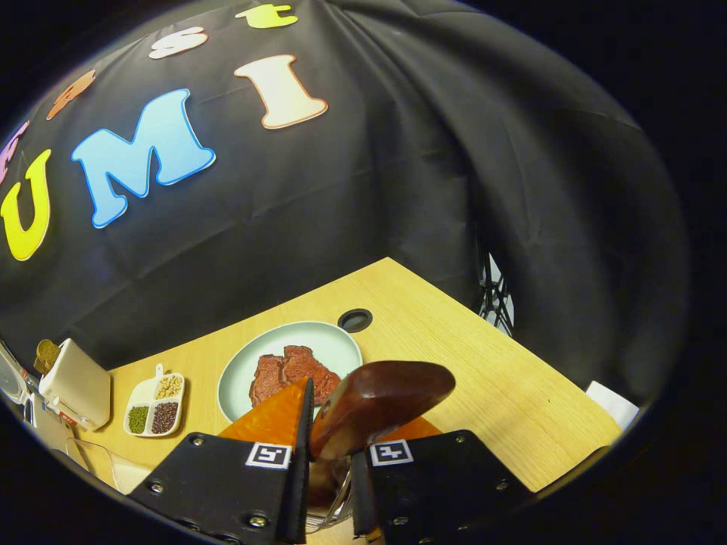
[request] depth check: point (442, 238) beyond point (210, 438)? True or false?
[reply] true
[request] Roughly how far is point (208, 347) from point (345, 195) in the actual scene in metres?
[reply] 0.488
[request] Relative to point (208, 347), how far back does point (447, 235) sit in metres?
[reply] 0.230
[request] For the log: distance between point (321, 205) and point (210, 438) in metres?
[reply] 0.557
[request] does point (322, 101) sit further than 0.3 metres away from the lens
True or false?
[reply] true
[request] What distance separates point (321, 205) from the camera in metres?
[reply] 0.553
